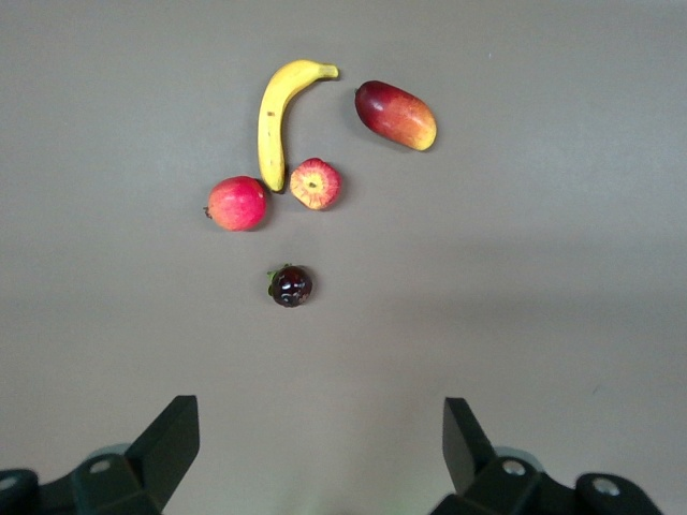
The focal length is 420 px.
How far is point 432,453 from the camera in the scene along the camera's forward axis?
678 millimetres

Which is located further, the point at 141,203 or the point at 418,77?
the point at 141,203

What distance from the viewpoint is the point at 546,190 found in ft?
1.969

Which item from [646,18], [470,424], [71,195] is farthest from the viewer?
[71,195]

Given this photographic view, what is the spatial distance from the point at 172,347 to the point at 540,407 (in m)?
0.596

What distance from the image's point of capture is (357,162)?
0.607m

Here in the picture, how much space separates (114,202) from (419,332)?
0.509 m

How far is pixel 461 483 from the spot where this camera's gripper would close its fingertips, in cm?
5.9

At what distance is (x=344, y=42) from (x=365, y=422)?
577 millimetres

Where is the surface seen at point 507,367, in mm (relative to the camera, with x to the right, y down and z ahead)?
(250, 165, 647)

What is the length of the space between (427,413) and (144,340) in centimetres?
47.1

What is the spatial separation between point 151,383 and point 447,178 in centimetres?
57.1

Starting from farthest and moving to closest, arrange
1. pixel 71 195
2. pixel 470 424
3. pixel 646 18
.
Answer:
pixel 71 195
pixel 646 18
pixel 470 424

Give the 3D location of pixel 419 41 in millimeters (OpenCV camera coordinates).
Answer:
(101, -308, 576)

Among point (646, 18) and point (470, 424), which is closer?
point (470, 424)

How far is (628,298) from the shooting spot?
619mm

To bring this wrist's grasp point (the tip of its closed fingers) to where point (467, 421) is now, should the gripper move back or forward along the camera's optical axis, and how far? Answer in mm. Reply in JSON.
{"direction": "back", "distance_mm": 34}

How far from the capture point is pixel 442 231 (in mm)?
617

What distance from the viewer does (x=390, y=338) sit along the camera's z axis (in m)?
0.649

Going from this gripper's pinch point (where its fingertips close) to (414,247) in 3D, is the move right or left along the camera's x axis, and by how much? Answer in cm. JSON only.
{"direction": "right", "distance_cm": 11.2}

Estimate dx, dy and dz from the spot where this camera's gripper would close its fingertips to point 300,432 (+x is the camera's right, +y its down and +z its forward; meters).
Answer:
(-0.067, 0.219, 0.518)

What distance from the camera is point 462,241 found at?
618mm

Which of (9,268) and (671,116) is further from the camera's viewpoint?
(9,268)

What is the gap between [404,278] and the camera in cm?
63.2

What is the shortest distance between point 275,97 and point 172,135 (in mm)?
173

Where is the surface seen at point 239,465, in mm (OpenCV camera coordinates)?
(-180, 342, 697)

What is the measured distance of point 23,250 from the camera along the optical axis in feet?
2.137
